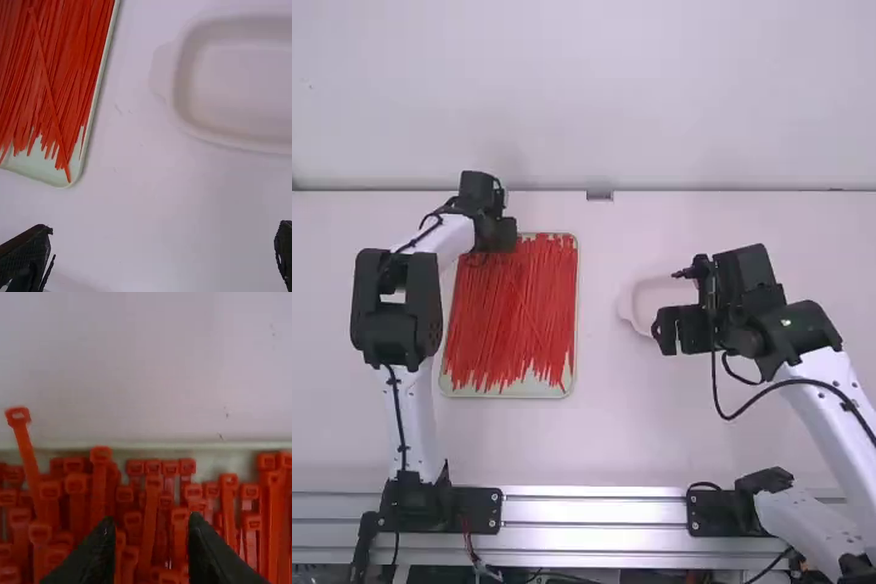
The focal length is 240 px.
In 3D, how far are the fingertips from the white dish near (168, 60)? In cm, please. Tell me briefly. Looks like 22.0 centimeters.
